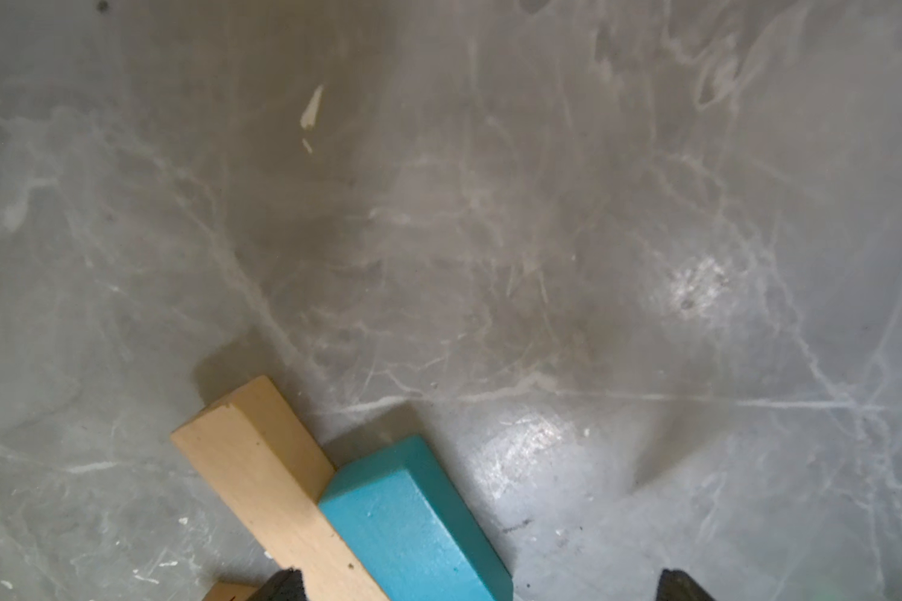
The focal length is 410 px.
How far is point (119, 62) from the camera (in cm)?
8.7
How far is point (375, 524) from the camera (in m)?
0.113
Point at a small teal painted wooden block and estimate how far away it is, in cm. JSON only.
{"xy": [392, 505], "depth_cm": 11.0}
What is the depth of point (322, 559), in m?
0.122
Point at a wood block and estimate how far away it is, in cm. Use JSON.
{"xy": [248, 445], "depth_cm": 10.6}
